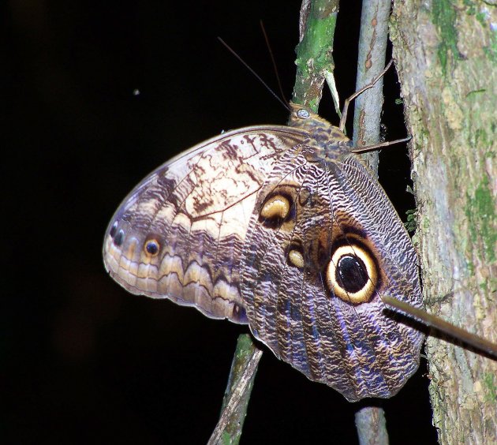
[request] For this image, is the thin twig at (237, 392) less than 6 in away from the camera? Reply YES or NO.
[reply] NO
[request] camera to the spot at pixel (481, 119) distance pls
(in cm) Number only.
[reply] 19.3
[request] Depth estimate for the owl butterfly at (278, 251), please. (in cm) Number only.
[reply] 23.6
